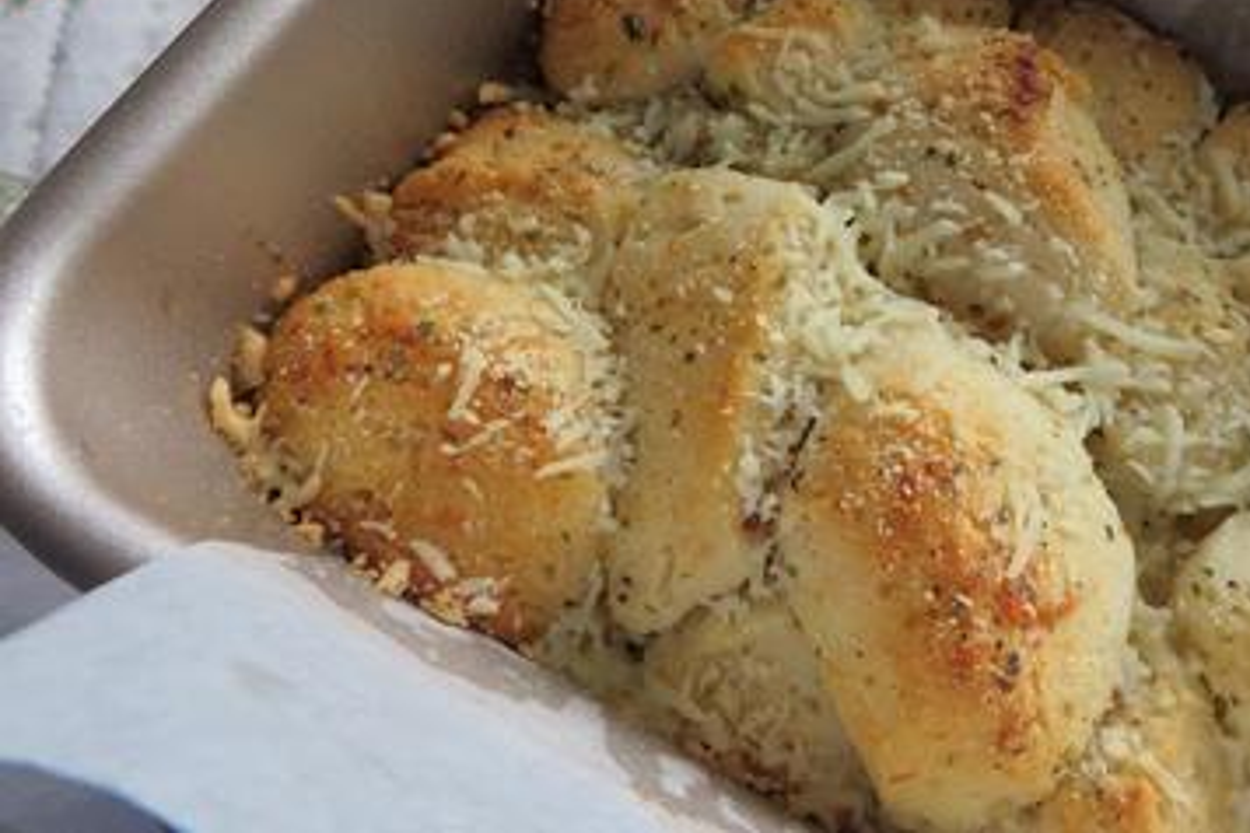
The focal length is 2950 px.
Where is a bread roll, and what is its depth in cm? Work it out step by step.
Position in the image: (957, 586)
Opposite edges: (915, 337), (992, 824)
Span in pixels = √((992 - 915)² + (824 - 337)²) = 493 px
True span ≈ 6.3 cm
Depth = focal length × true span / span in pixels = 2950 × 6.3 / 493 = 37.7 cm
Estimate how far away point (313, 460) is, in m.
0.387
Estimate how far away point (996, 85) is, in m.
0.420
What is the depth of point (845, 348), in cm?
39.1
